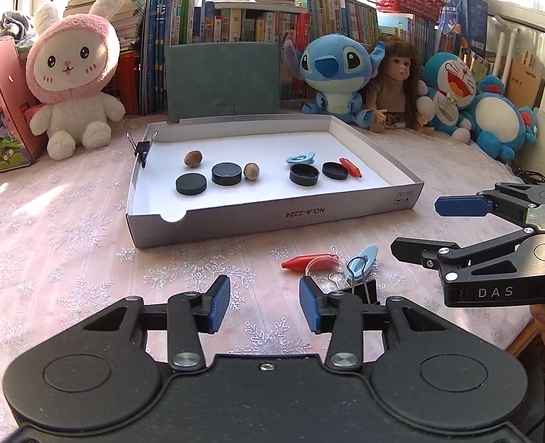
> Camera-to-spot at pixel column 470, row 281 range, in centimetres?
9.7 cm.
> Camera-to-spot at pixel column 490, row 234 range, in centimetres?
26.6 cm.
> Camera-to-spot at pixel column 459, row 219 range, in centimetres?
28.3 cm.
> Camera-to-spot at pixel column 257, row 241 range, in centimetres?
22.3 cm.
